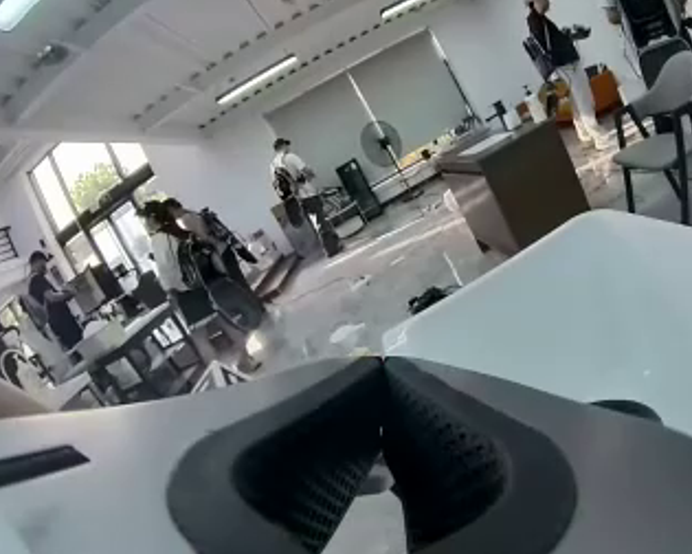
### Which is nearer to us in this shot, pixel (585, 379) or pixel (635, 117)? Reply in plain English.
It's pixel (585, 379).

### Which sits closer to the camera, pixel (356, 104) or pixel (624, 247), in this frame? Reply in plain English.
I'd say pixel (624, 247).

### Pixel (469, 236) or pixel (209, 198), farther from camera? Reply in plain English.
That would be pixel (209, 198).

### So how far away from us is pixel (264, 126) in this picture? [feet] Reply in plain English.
I'd say 14.9 ft.

